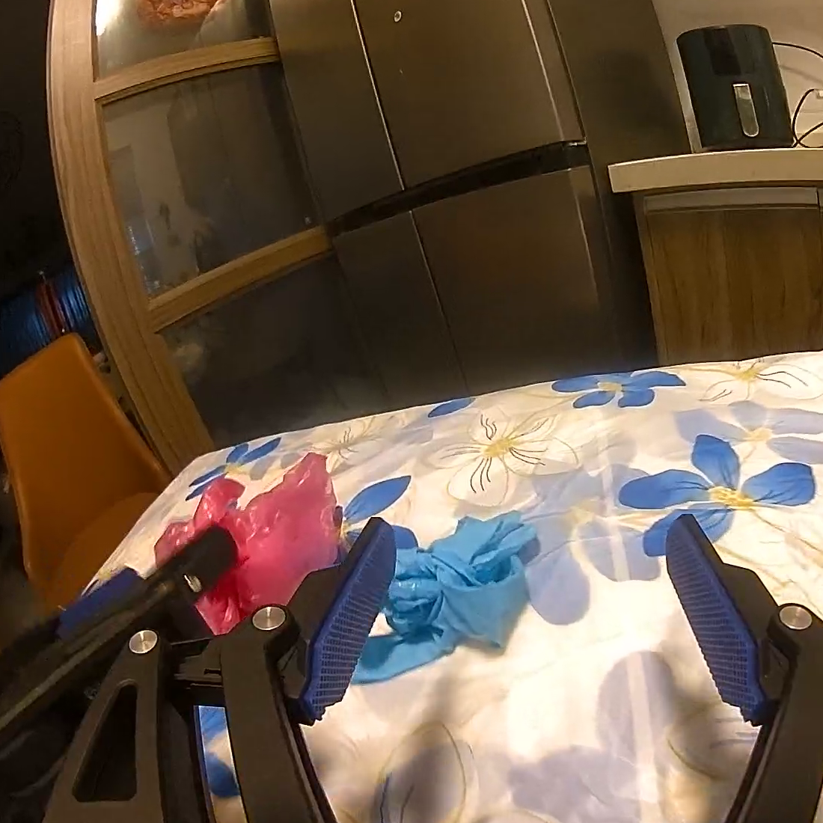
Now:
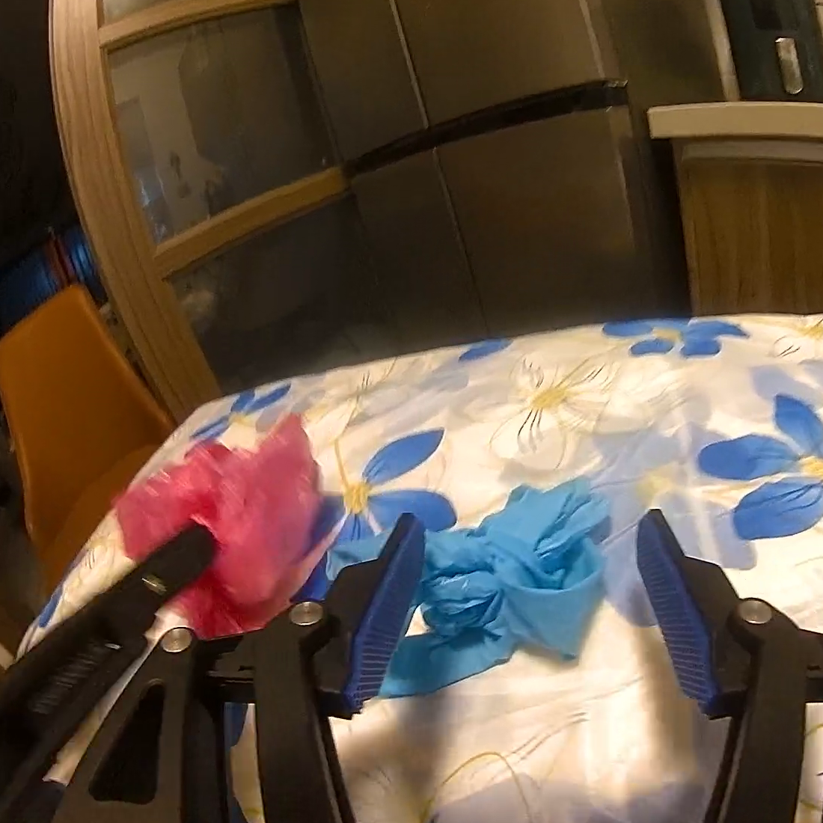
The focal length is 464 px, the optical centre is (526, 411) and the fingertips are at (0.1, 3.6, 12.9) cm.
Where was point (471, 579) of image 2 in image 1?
[418, 582]
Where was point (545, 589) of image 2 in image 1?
[473, 588]
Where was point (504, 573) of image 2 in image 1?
[443, 578]
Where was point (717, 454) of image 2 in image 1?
[636, 488]
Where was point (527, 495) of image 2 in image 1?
[467, 523]
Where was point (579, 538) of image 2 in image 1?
[507, 556]
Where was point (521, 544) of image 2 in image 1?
[459, 558]
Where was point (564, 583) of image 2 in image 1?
[492, 589]
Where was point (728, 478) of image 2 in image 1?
[643, 507]
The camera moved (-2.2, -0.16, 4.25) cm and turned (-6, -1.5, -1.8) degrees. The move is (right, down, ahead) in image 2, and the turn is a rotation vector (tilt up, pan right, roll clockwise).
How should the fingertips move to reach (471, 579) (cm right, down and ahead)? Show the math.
Match in image 1: (418, 582)
Lens distortion: too large to triangulate
Depth ≈ 12.5 cm
Right of the camera ≈ -1.6 cm
Down from the camera ≈ 4.8 cm
Offset = (right, down, depth) − fingertips = (-1.6, 4.8, 12.5) − (0.1, 3.6, 12.9) = (-1.7, 1.2, -0.4) cm
Would the fingertips close on that exact spot? yes
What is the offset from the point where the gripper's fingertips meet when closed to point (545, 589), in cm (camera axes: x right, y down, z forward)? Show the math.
Match in image 1: (473, 588)
Lens distortion: too large to triangulate
Depth ≈ 12.0 cm
Right of the camera ≈ 0.5 cm
Down from the camera ≈ 4.9 cm
Offset = (right, down, depth) − fingertips = (0.5, 4.9, 12.0) − (0.1, 3.6, 12.9) = (0.4, 1.3, -0.9) cm
Would the fingertips close on that exact spot? yes
